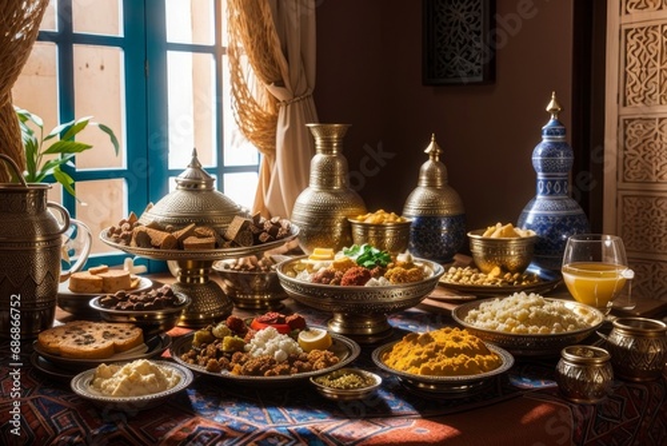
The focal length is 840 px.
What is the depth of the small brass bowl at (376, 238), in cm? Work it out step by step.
Endpoints: (352, 236), (409, 238)
Actual span ≈ 18.1 cm
Span in pixels = sqrt((409 - 352)^2 + (238 - 236)^2) = 57 px
Depth = focal length * actual span / span in pixels = 840 * 18.1 / 57 = 266.7 cm
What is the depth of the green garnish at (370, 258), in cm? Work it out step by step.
Endpoints: (345, 249), (387, 266)
Actual span ≈ 12.0 cm
Span in pixels = sqrt((387 - 345)^2 + (266 - 249)^2) = 45 px
Depth = focal length * actual span / span in pixels = 840 * 12.0 / 45 = 224.0 cm
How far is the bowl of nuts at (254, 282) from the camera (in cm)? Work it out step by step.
Endpoints: (212, 266), (287, 297)
Actual span ≈ 23.3 cm
Span in pixels = sqrt((287 - 212)^2 + (297 - 266)^2) = 81 px
Depth = focal length * actual span / span in pixels = 840 * 23.3 / 81 = 241.6 cm
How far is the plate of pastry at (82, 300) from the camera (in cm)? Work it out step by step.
Endpoints: (57, 304), (153, 282)
Actual span ≈ 26.3 cm
Span in pixels = sqrt((153 - 57)^2 + (304 - 282)^2) = 98 px
Depth = focal length * actual span / span in pixels = 840 * 26.3 / 98 = 225.4 cm
